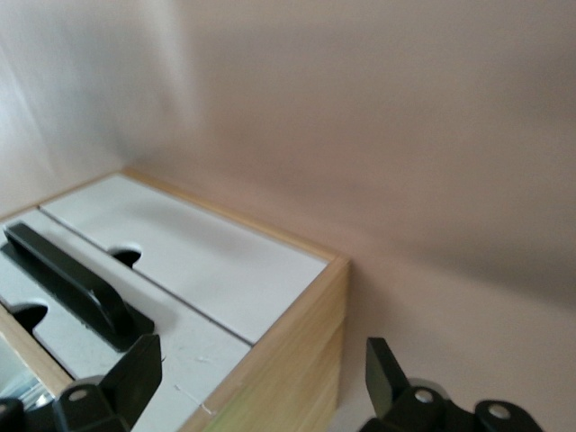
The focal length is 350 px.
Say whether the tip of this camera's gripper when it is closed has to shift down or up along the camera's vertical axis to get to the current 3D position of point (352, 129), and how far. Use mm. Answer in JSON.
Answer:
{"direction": "up", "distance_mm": 117}

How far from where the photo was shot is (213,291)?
258mm

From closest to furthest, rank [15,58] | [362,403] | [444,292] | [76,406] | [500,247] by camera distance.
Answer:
1. [76,406]
2. [500,247]
3. [444,292]
4. [362,403]
5. [15,58]

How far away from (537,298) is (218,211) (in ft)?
0.874

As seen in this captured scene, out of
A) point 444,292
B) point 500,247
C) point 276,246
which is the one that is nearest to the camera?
point 500,247

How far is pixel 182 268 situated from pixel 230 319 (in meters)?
0.070

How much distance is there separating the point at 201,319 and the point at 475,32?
0.748 feet

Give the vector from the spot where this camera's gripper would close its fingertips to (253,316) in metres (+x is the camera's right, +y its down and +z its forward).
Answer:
(-0.014, 0.008, 0.074)

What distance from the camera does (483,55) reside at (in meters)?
0.165

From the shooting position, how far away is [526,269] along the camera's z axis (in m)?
0.204

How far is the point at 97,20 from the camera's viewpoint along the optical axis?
331 mm

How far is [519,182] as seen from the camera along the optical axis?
0.183 meters

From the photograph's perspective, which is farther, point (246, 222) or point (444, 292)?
point (246, 222)

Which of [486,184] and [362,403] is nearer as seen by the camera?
[486,184]

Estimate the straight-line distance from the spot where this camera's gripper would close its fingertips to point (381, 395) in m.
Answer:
0.059

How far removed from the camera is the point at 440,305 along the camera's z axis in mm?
255

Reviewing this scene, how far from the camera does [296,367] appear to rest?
0.266 meters

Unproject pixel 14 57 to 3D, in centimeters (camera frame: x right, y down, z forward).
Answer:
(-38.9, -22.6, 48.8)

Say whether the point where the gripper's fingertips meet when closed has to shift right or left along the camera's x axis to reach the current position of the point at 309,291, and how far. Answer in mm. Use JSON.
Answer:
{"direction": "right", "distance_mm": 25}

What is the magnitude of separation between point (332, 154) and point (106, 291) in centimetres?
17.7

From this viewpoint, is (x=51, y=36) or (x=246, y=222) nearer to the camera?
(x=246, y=222)

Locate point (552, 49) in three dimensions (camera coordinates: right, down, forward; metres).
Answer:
(0.114, -0.073, 0.150)

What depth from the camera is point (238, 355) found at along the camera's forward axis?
0.698ft

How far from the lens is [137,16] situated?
0.295 metres

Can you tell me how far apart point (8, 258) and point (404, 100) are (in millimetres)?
341

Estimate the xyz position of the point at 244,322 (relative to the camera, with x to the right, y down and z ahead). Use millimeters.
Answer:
(-31, 71, 234)

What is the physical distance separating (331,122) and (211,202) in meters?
0.175
